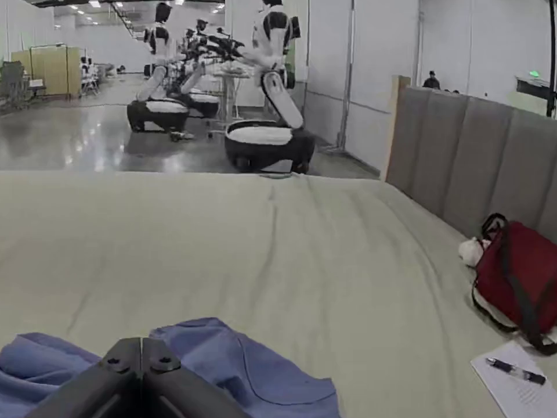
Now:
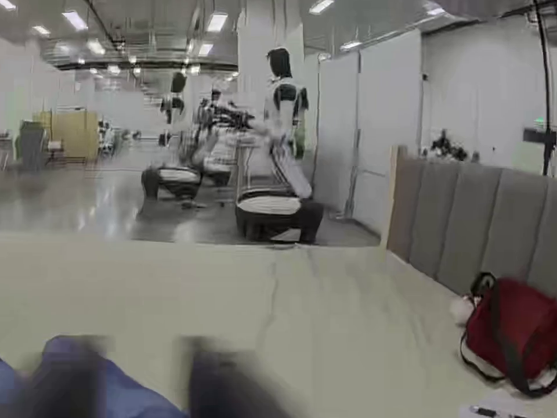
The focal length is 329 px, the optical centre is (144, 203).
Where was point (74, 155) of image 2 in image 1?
[57, 92]
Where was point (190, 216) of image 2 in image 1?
[178, 148]
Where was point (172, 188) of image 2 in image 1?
[159, 120]
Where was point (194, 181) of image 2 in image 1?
[182, 112]
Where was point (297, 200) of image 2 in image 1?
[289, 131]
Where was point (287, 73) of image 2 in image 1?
[277, 1]
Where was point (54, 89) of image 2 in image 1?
[33, 26]
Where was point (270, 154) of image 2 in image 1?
[260, 84]
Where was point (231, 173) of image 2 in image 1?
[219, 104]
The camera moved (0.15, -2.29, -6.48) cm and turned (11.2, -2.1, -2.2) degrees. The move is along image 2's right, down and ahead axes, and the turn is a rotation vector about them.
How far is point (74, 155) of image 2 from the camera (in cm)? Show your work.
Match in image 1: (57, 92)
Lens distortion: too large to triangulate
Depth by eye ≈ 778.3 cm
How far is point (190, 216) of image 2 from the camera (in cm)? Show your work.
Match in image 1: (178, 148)
Lens distortion: small
Without the rotation = (178, 148) rotated by (-11.2, 2.1, 2.2) degrees = (191, 214)
Parallax in y = 214 - 216 = -2 px, too small to triangulate
Depth by eye ≈ 333.2 cm
